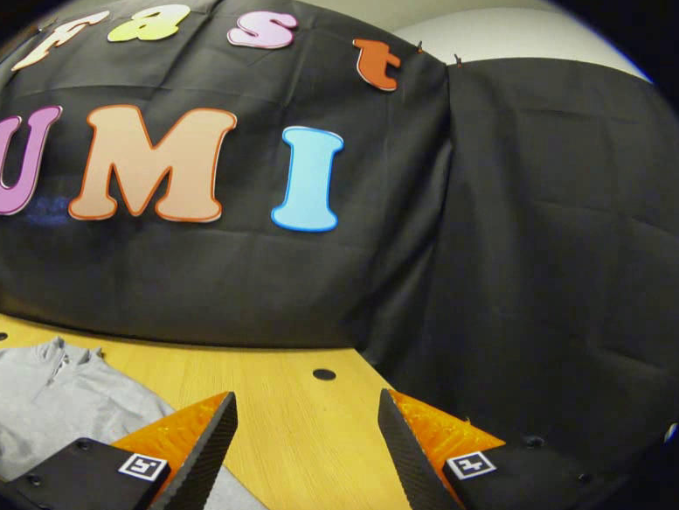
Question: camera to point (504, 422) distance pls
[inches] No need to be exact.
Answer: Approximately 21in

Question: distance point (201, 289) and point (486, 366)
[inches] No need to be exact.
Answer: Approximately 30in

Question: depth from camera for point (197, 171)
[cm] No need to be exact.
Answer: Approximately 55cm

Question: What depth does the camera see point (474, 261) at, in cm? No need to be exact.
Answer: Approximately 75cm

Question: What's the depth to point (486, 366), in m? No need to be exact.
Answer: Approximately 0.65m

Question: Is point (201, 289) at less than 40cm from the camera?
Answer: No

